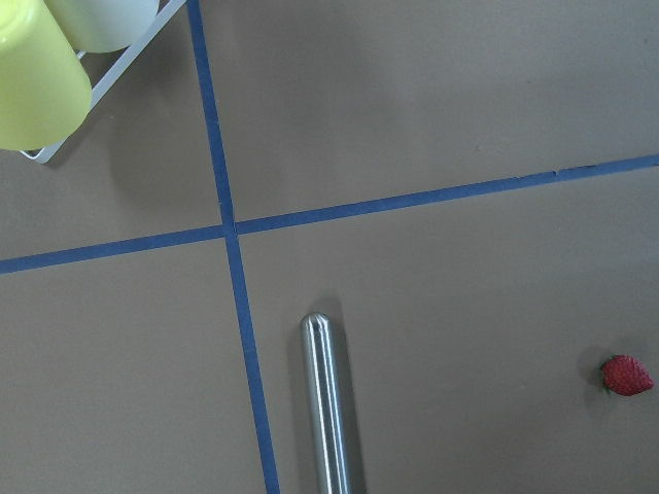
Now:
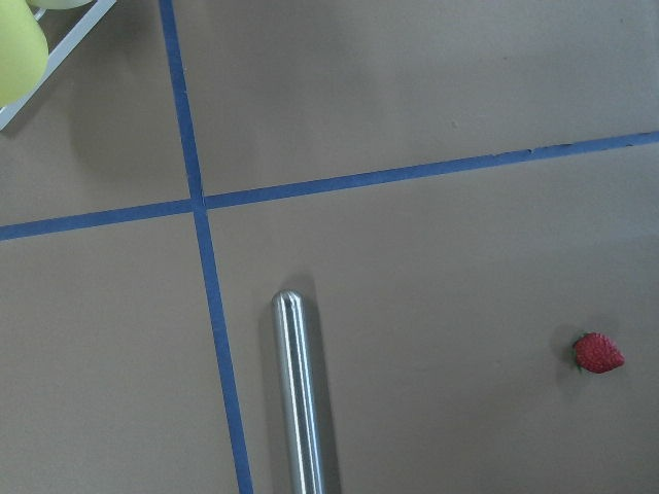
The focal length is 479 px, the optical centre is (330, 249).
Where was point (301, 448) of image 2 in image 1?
[329, 468]
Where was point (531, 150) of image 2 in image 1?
[556, 172]
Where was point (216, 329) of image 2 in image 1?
[247, 351]
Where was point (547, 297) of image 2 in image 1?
[574, 319]
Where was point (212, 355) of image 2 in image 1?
[243, 376]
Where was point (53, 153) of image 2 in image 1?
[93, 183]
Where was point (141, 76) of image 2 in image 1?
[175, 109]
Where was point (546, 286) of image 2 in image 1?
[572, 308]
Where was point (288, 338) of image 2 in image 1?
[316, 359]
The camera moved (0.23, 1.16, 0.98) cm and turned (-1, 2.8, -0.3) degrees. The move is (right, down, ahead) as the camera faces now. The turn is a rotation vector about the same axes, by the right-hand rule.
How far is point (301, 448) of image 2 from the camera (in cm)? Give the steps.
In image 1: (329, 468)
Lens distortion: small
Without the rotation = (329, 468) rotated by (1, -2.8, 0.3) degrees = (305, 458)
Shift in y = 458 - 448 = 10 px
Pixels from centre = 458 - 249 = 209 px
Depth = (focal length × move down - pixels from centre × move ahead) / shift = (479 × 1.16 - 209 × 0.98) / 10 = (555.64 - 204.82) / 10 = 350.82 / 10 = 35.1 cm
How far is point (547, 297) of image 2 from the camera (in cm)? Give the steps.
In image 1: (574, 319)
Lens distortion: small
Without the rotation = (574, 319) rotated by (1, -2.8, 0.3) degrees = (544, 310)
Shift in y = 310 - 297 = 13 px
Pixels from centre = 310 - 249 = 61 px
Depth = (focal length × move down - pixels from centre × move ahead) / shift = (479 × 1.16 - 61 × 0.98) / 13 = (555.64 - 59.78) / 13 = 495.86 / 13 = 38.1 cm
